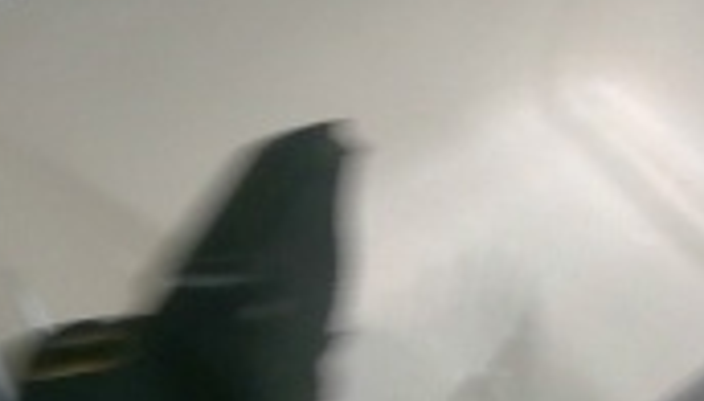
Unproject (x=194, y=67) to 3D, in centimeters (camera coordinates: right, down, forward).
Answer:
(-4.8, -4.2, 28.8)

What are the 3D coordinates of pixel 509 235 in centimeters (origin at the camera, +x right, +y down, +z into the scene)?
(6.3, 1.4, 34.8)

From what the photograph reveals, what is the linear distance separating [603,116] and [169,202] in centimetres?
18.1

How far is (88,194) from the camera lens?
0.295 m

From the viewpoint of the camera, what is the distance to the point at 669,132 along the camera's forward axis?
353mm

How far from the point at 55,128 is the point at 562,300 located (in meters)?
0.183

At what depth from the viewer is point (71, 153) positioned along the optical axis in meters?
0.282

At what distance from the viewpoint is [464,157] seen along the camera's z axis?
371mm

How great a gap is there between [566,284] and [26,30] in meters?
0.202

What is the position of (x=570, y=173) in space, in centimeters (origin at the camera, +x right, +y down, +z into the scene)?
(9.1, -1.1, 36.2)

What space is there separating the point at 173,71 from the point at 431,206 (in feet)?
0.405

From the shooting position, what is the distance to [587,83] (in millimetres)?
374

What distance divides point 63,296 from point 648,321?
0.644 ft

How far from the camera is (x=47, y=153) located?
274mm

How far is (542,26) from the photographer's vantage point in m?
0.360

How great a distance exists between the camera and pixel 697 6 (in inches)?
12.54

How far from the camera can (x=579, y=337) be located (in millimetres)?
318

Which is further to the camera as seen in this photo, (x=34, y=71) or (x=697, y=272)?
(x=697, y=272)

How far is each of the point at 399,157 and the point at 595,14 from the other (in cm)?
10.0
